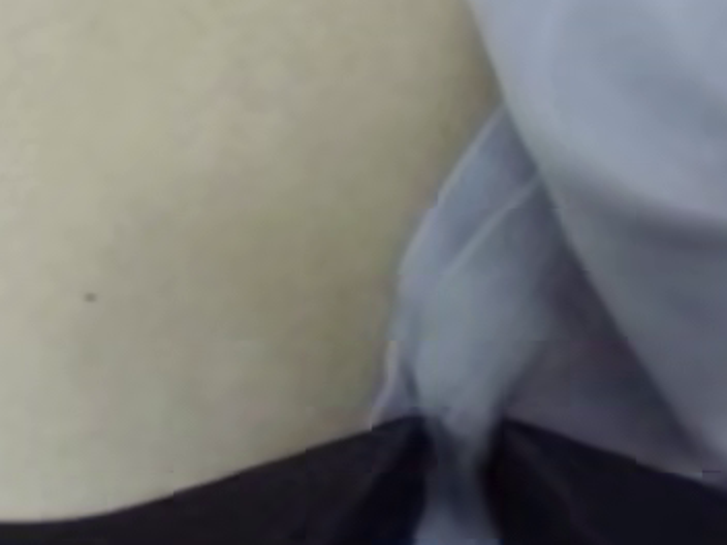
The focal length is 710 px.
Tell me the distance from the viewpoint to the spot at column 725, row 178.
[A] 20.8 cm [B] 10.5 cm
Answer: [B]
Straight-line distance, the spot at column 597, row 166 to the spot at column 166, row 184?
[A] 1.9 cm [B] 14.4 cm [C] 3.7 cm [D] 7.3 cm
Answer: [D]
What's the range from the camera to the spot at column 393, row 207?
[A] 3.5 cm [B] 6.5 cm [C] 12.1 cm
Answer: [C]
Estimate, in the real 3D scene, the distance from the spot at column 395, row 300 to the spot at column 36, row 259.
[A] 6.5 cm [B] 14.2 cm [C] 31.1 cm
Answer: [A]
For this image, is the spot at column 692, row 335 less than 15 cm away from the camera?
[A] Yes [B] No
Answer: [A]
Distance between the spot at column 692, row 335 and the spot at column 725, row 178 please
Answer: 2.6 cm
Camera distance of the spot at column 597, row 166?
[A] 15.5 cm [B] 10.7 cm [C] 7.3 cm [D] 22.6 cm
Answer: [B]
